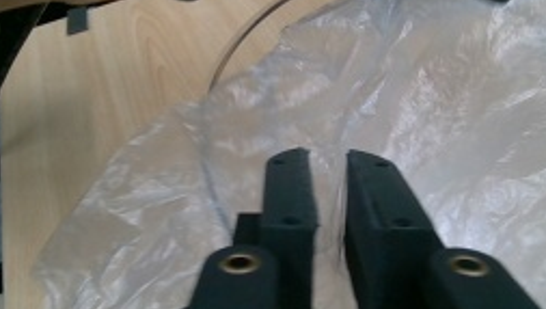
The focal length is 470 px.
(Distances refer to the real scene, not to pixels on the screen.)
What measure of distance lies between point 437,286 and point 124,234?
0.843ft

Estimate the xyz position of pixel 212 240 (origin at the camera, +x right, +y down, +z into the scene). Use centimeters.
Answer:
(-3.5, 5.1, 27.9)

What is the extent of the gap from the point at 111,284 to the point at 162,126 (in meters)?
0.126

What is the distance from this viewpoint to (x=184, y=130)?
0.344 m

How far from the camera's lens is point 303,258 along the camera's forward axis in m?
0.079

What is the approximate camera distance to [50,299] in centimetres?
27.5

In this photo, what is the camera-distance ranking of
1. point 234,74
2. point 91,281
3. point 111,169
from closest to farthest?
point 91,281 → point 111,169 → point 234,74

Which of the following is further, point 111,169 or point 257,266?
point 111,169

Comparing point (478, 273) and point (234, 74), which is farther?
point (234, 74)

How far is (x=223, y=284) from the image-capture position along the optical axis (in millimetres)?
66

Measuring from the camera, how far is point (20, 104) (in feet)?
1.320

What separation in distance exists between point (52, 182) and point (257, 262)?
1.015ft

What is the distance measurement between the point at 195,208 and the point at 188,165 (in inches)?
1.49

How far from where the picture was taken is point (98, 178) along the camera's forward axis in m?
0.336

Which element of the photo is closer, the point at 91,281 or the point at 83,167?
the point at 91,281

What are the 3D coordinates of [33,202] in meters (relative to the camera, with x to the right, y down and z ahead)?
(-0.166, 0.033, 0.329)

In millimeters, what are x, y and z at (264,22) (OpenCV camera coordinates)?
(-8, -123, 439)

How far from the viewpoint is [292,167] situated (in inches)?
4.34

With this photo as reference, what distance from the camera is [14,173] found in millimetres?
349

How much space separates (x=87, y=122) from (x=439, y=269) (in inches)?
14.02

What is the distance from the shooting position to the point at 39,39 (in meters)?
0.464

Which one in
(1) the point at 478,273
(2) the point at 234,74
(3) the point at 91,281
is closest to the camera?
(1) the point at 478,273

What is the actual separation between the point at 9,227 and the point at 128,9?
258 millimetres
